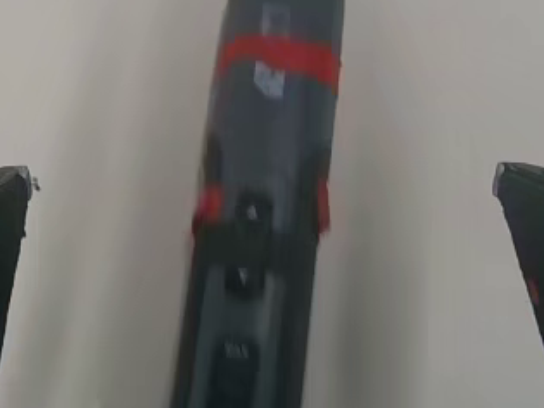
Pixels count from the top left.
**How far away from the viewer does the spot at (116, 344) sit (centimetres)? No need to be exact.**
18 centimetres.

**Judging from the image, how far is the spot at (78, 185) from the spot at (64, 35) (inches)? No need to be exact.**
2 inches.

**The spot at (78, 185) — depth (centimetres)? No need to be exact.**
19 centimetres.

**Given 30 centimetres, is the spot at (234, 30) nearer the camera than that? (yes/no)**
Yes.

